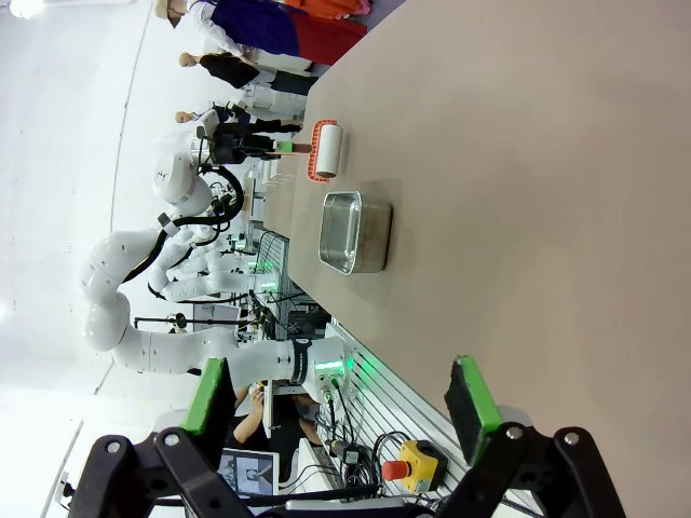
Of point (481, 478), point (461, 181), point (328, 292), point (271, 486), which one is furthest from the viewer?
point (271, 486)

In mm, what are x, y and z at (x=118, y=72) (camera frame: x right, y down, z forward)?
(-2437, -2069, 3321)

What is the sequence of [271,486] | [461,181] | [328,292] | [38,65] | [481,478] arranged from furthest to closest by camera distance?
[38,65], [271,486], [328,292], [461,181], [481,478]

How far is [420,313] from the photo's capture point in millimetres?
489

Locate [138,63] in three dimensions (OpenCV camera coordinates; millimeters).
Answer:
(-2219, -2174, 3375)

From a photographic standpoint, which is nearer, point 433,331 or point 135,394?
point 433,331

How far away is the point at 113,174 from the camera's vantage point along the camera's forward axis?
11.599ft

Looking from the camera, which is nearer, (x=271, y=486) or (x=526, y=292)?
(x=526, y=292)

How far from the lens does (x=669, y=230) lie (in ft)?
0.648

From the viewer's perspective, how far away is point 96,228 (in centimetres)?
358.8

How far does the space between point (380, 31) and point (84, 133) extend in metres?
4.018

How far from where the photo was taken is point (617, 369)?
23.0cm

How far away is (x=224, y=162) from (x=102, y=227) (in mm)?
3650

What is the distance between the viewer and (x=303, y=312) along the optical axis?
2466mm

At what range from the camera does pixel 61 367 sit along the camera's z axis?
367.0 cm

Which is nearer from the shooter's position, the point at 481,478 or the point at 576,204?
the point at 481,478

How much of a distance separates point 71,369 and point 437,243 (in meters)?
4.856

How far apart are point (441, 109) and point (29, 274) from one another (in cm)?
467.8

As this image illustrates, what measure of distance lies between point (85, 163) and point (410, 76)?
411.1 cm

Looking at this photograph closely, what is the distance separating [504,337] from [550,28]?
0.995 feet

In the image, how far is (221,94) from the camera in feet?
12.282

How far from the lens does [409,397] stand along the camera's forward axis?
77.2 cm

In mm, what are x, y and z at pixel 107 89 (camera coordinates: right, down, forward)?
(-2542, -1889, 3318)
